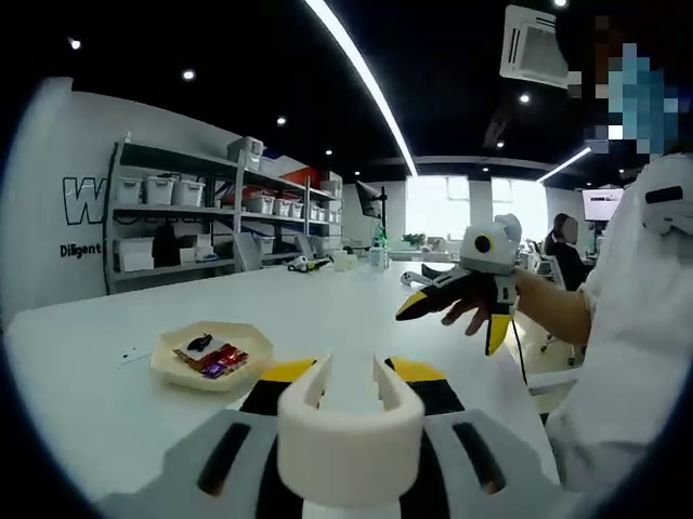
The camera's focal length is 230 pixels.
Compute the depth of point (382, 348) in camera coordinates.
The camera is 37.7 cm from point (382, 348).
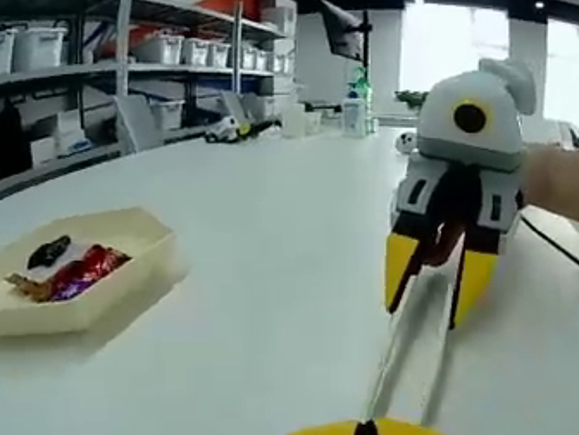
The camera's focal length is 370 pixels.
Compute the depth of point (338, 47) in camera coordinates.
The camera is 189.8 cm from point (338, 47).
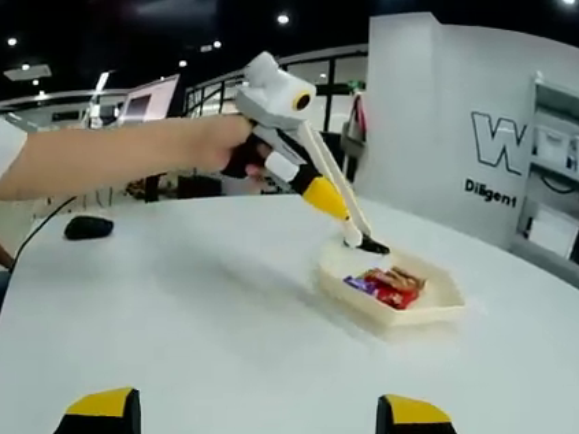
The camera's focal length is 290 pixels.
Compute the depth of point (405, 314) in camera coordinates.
The camera is 27.3 cm from point (405, 314).
